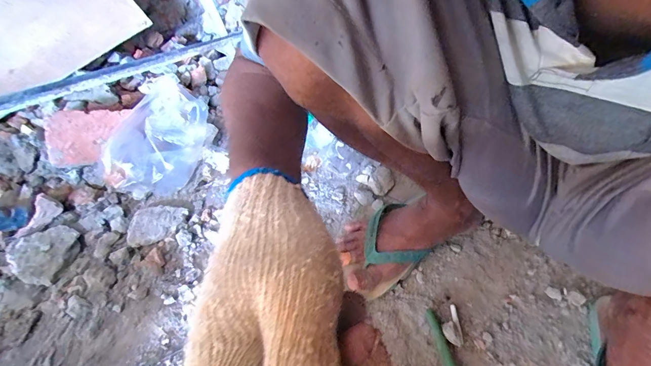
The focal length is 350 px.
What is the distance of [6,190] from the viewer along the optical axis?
1.989 feet

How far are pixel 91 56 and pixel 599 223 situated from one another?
0.98 metres

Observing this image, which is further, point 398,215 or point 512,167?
point 398,215

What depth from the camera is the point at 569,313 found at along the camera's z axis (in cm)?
45.2

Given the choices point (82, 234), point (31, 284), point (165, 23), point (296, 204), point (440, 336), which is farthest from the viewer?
point (165, 23)

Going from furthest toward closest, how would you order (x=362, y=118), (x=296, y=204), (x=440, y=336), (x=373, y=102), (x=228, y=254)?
(x=440, y=336) → (x=362, y=118) → (x=373, y=102) → (x=296, y=204) → (x=228, y=254)

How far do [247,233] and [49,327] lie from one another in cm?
50.8

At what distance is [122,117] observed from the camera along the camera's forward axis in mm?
708

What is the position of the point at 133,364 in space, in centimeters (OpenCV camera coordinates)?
(-24.9, 23.6, 45.3)

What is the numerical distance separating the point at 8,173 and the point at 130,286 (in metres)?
0.33

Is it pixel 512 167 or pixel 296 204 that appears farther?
pixel 512 167

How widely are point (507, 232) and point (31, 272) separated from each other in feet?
2.42

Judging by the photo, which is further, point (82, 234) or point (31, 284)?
point (82, 234)

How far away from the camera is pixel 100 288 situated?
524mm

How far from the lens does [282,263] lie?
144 mm

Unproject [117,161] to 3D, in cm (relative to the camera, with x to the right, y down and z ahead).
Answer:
(-37.9, -4.0, 63.5)

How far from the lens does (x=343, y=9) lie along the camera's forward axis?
16.4 centimetres

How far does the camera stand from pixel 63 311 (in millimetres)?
501

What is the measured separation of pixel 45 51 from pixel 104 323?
513 mm

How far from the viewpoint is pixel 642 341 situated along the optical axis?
0.34 m

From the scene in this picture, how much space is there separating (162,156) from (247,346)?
2.029 ft

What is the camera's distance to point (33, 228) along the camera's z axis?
0.58 metres

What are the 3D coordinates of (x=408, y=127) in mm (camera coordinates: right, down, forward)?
(56, -38, 237)
